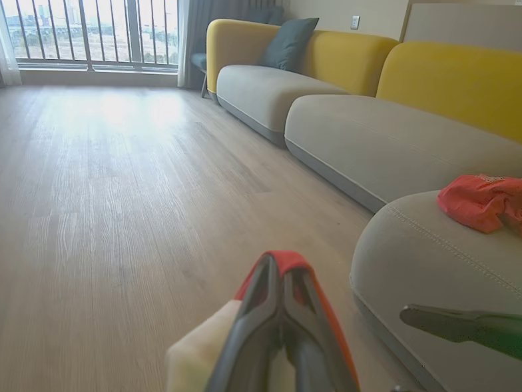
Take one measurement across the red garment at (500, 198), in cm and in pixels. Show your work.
Physical size ~ 8.6 cm
Edges: (499, 228), (501, 177)
Size in the image = sqrt((501 - 499)**2 + (228 - 177)**2) = 51 px
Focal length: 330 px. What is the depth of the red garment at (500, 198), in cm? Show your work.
Distance from the camera = focal length * physical size / size in the image = 330 * 8.6 / 51 = 55.6 cm
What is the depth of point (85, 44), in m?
3.09
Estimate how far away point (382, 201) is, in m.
1.23
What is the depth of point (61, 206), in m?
1.17
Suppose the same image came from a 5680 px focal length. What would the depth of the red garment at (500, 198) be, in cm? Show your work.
Distance from the camera = focal length * physical size / size in the image = 5680 * 8.6 / 51 = 957.8 cm
